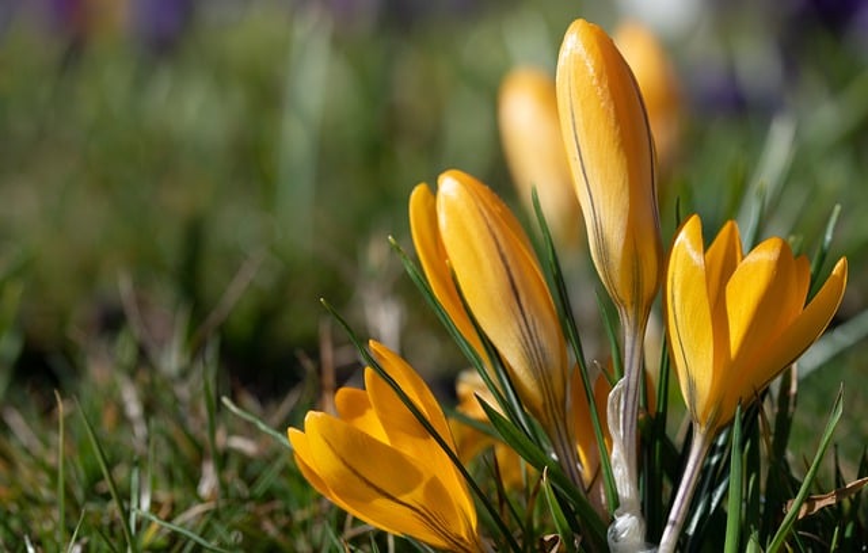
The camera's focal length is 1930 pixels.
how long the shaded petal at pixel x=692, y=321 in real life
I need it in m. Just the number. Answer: 0.029
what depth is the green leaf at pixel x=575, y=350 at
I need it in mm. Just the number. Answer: 296
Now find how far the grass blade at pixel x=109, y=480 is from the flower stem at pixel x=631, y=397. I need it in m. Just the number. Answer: 0.087
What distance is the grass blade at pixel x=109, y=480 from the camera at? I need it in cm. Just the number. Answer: 31.3
